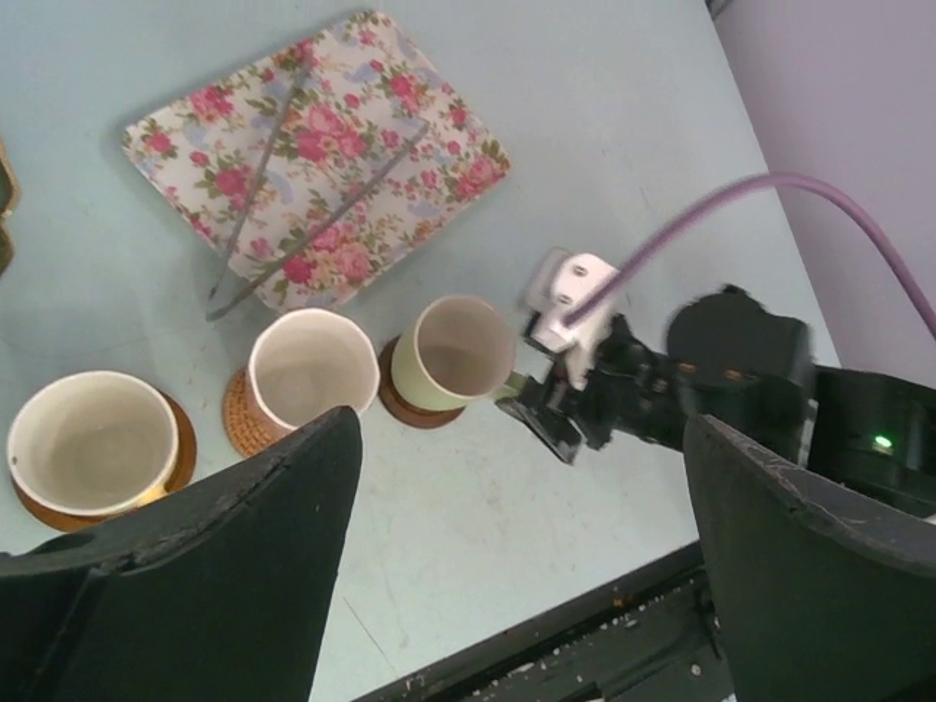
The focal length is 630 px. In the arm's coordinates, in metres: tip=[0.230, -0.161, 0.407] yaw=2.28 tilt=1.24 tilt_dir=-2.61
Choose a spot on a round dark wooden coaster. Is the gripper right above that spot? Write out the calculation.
Round dark wooden coaster: pixel (416, 417)
Where the gripper would land: (294, 519)
Error right in the image ~ 0.092 m
Error up in the image ~ 0.089 m
Image right, in the arm's axes = (cos(yaw), sin(yaw)) = (cos(2.28), sin(2.28)) = (-0.651, 0.759)
Image up, in the arm's axes = (-sin(yaw), cos(yaw)) = (-0.759, -0.651)
Move = error right * image right + error up * image up = 0.092 * (-0.651, 0.759) + 0.089 * (-0.759, -0.651) = (-0.127, 0.012) m
Goal = tip + move = (0.230, -0.161) + (-0.127, 0.012) = (0.103, -0.149) m
Length of the move = sqrt((-0.127)**2 + 0.012**2) = 0.128 m
Lined up (within 0.02 m)? 0.128 >= 0.02, so no
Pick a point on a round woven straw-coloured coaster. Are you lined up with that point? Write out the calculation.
Round woven straw-coloured coaster: pixel (244, 432)
Where the gripper would land: (294, 519)
Error right in the image ~ -0.043 m
Error up in the image ~ 0.065 m
Image right, in the arm's axes = (cos(yaw), sin(yaw)) = (cos(2.28), sin(2.28)) = (-0.651, 0.759)
Image up, in the arm's axes = (-sin(yaw), cos(yaw)) = (-0.759, -0.651)
Move = error right * image right + error up * image up = -0.043 * (-0.651, 0.759) + 0.065 * (-0.759, -0.651) = (-0.021, -0.075) m
Goal = tip + move = (0.230, -0.161) + (-0.021, -0.075) = (0.209, -0.236) m
Length of the move = sqrt((-0.021)**2 + (-0.075)**2) = 0.078 m
Lined up (within 0.02 m)? 0.078 >= 0.02, so no
